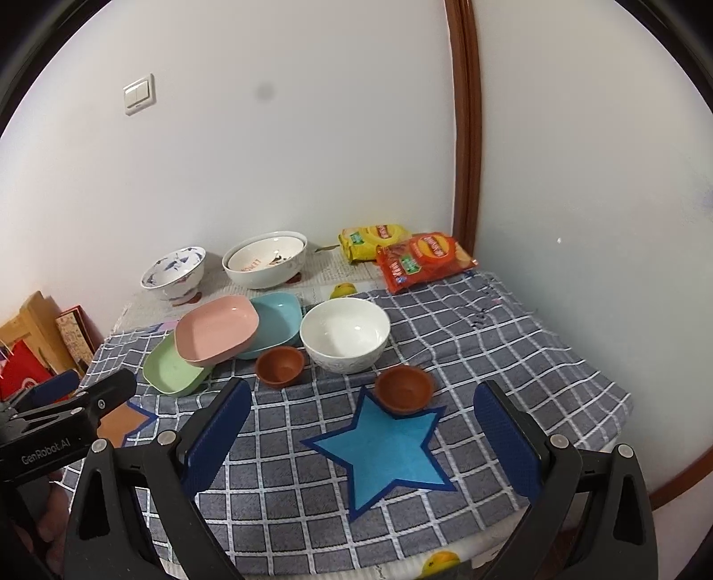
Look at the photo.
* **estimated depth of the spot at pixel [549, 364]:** 13.3 inches
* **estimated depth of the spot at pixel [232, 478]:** 9.8 inches
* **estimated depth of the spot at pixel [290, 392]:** 13.5 inches
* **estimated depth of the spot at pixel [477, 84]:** 18.9 inches
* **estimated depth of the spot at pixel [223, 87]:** 16.4 inches
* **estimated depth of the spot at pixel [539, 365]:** 13.5 inches
